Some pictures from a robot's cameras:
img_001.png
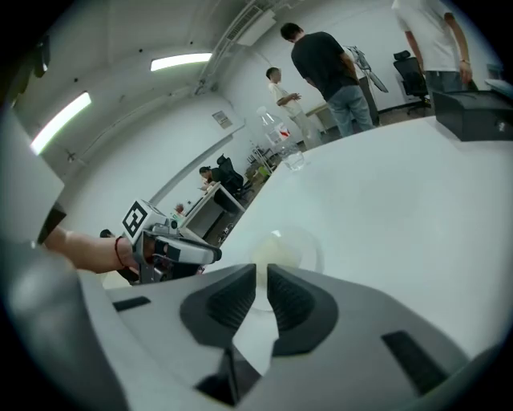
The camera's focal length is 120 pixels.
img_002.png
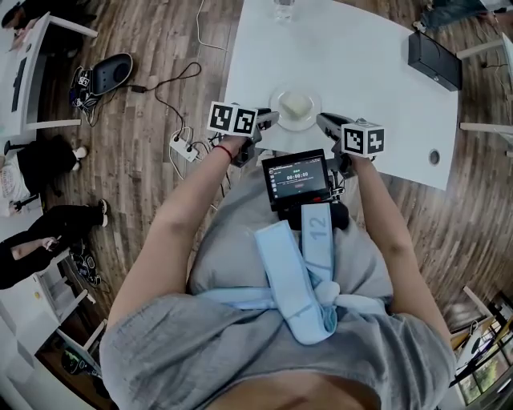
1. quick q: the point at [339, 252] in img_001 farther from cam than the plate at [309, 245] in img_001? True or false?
False.
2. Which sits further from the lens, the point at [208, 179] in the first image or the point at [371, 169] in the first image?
The point at [208, 179] in the first image.
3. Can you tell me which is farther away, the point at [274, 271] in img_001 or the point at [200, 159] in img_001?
The point at [200, 159] in img_001.
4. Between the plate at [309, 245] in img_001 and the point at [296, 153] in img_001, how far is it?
Approx. 29.4 centimeters.
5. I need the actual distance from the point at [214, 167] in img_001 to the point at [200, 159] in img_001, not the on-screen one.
Approx. 38.1 centimeters.
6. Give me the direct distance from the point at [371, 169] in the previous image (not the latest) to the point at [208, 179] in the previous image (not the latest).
Approx. 239.1 centimeters.
